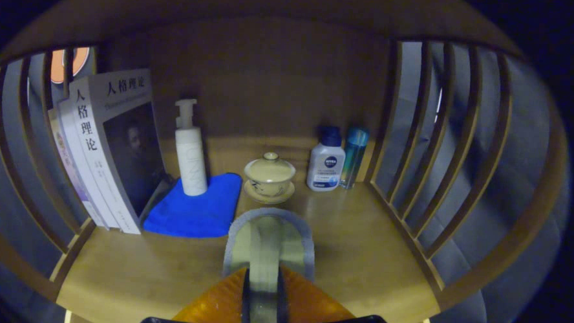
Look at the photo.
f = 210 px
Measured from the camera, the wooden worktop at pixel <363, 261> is 24 centimeters away.
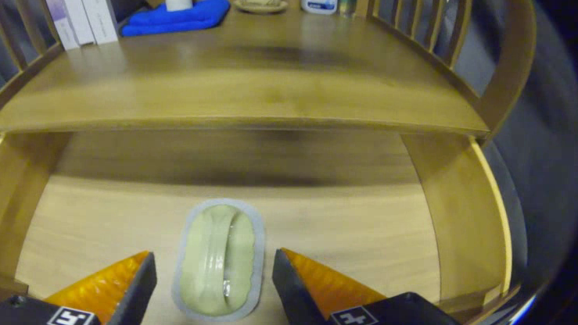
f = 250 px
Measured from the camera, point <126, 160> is 25 centimeters away.
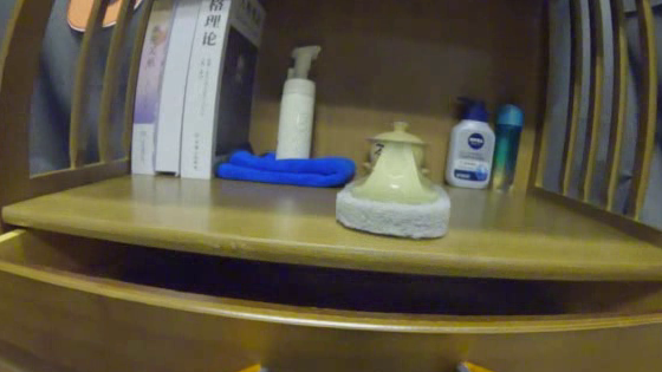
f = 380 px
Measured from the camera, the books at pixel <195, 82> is 38 centimeters away.
